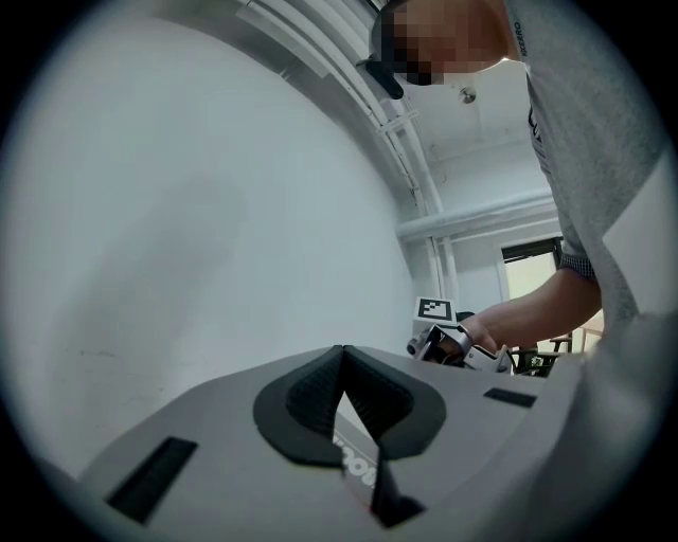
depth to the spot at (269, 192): 54 centimeters
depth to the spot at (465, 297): 161 centimeters
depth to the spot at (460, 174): 170 centimeters
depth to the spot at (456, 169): 174 centimeters
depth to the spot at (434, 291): 164 centimeters
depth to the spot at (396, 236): 168 centimeters
